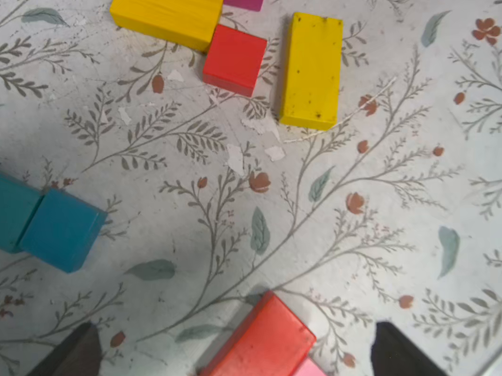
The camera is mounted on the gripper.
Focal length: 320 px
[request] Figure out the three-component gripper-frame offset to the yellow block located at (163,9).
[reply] 3.9 cm to the left; 7.8 cm up; 13.1 cm forward
